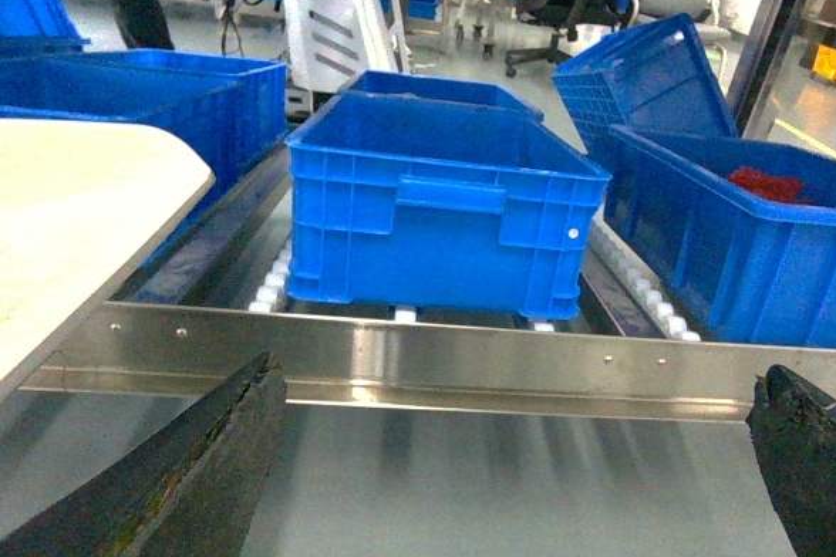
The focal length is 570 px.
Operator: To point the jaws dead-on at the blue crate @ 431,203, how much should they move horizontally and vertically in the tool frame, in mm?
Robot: Left: 47 mm / down: 158 mm
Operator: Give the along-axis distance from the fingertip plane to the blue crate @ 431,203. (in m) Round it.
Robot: 0.40 m
